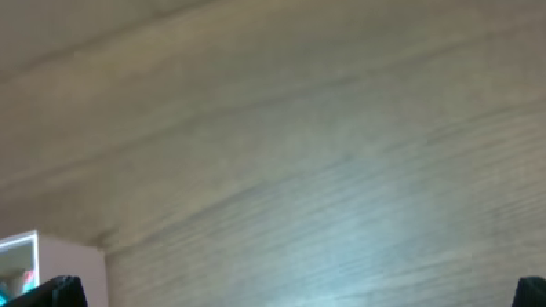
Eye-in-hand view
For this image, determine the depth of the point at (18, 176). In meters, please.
0.531 meters.

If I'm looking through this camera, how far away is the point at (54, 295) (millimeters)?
88 millimeters.

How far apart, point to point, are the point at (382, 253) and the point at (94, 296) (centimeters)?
27.6 centimeters.

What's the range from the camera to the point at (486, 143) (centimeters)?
42.9 centimeters.

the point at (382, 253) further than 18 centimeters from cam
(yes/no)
Yes.

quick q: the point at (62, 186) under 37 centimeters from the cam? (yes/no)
No.

